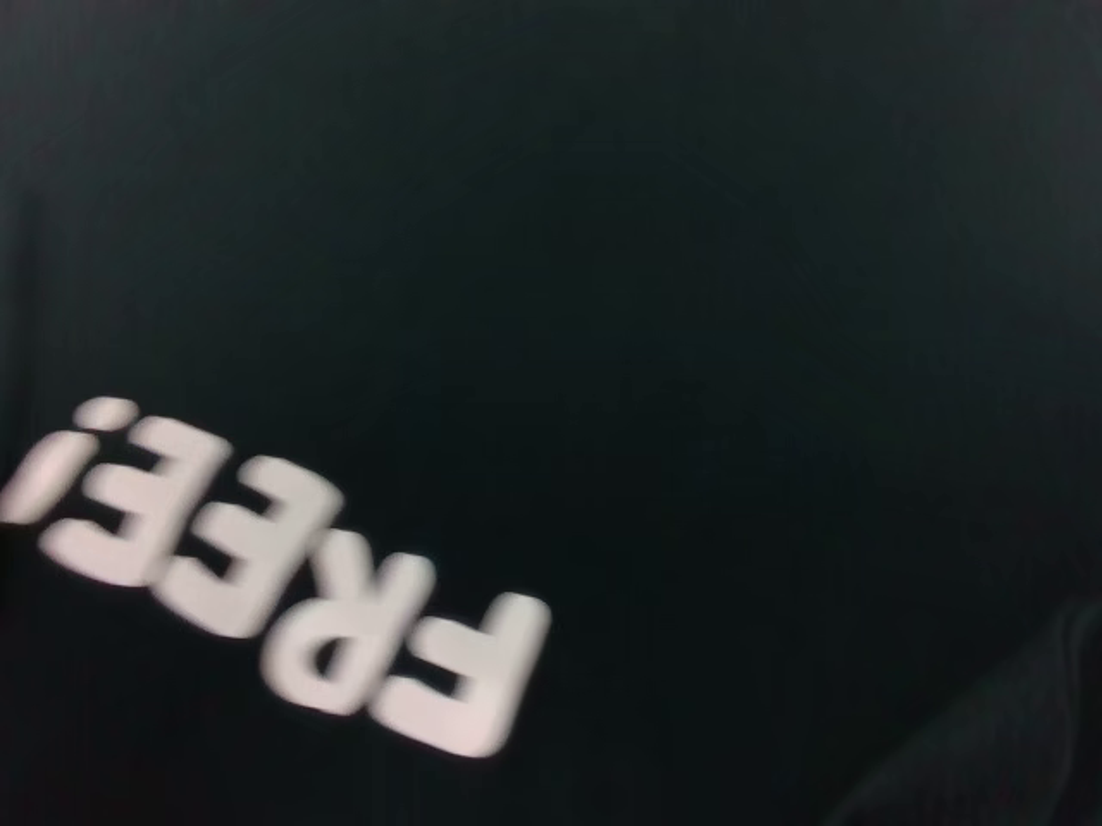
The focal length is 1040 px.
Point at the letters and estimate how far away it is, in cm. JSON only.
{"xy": [278, 570], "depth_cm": 30.4}
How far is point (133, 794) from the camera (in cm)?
27.6
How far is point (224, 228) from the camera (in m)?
0.377
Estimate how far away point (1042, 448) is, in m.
0.296
